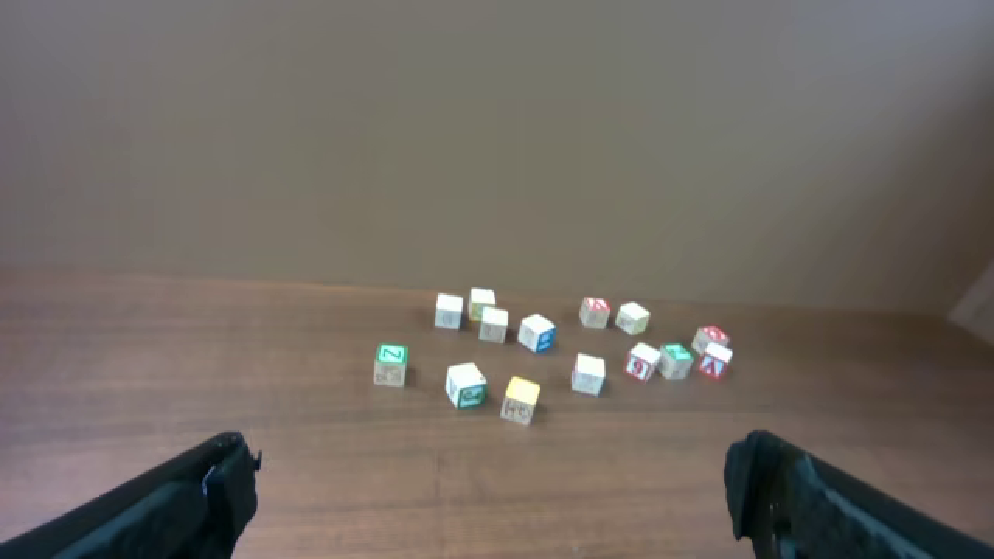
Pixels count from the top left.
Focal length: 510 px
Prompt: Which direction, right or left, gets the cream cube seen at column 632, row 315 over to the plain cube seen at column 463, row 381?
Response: left

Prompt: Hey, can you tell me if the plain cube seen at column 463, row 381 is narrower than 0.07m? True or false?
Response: true

